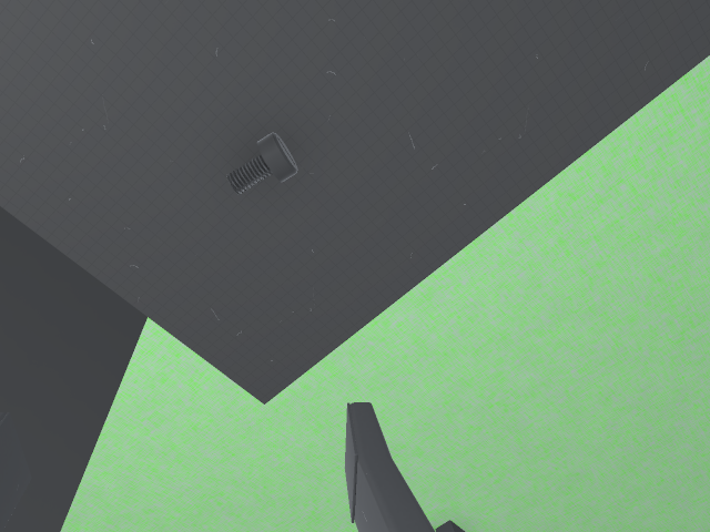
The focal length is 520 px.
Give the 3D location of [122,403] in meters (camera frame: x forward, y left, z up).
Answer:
(1.187, 0.548, -0.325)

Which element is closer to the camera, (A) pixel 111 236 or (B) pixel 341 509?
(A) pixel 111 236

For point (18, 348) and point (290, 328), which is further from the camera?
point (18, 348)

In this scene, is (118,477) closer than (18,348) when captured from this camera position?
No

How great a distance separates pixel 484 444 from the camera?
4.573 feet

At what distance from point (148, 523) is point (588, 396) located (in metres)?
1.20

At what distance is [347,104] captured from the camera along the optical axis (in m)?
0.34

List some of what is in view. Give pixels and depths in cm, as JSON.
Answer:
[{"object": "bolt", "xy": [264, 165], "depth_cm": 33.2}]

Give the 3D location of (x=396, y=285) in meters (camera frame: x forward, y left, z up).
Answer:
(0.411, -0.032, -0.015)

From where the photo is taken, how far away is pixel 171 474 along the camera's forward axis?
4.291ft

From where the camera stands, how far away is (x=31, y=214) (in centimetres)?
34.5

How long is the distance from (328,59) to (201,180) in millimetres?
116

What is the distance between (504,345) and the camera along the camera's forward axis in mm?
1251

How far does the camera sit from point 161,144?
0.34 meters

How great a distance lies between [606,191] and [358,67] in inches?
36.17

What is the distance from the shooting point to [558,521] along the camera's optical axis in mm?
1575

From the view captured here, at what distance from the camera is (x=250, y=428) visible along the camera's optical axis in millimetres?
1270

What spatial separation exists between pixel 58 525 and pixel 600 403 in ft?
4.09
